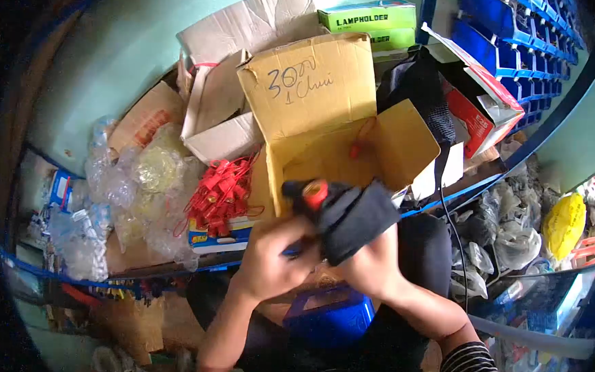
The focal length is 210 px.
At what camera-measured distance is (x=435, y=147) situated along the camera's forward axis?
0.758ft

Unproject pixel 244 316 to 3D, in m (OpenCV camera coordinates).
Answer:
(-0.071, 0.166, 0.226)

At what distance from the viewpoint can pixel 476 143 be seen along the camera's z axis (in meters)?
0.300

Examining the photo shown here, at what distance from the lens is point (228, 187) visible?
0.336m

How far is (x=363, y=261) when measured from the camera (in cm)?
17.2

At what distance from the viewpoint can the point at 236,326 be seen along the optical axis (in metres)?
0.232

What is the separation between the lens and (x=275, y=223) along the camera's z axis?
19.8 centimetres

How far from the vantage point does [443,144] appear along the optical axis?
0.253 meters

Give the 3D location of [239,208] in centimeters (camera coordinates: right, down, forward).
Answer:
(-9.6, 3.7, 33.8)

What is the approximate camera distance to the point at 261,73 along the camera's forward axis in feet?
0.838

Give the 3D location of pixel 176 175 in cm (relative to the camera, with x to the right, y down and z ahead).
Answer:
(-25.1, -2.2, 38.1)

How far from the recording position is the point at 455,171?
326 mm
